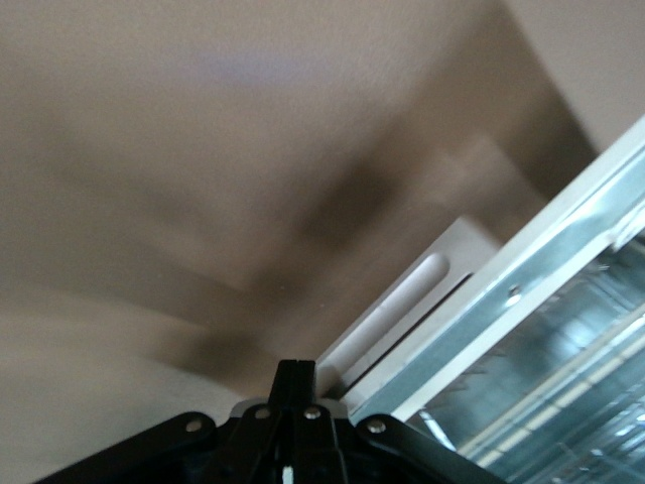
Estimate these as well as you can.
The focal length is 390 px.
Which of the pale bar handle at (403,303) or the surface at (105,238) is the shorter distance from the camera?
surface at (105,238)
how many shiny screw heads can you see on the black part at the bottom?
There are four shiny screw heads.
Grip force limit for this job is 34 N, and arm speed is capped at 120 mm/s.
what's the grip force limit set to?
The grip force limit is 34 N.
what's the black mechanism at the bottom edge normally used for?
Gripping and holding objects
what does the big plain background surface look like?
Beige-brown with blurry shadows
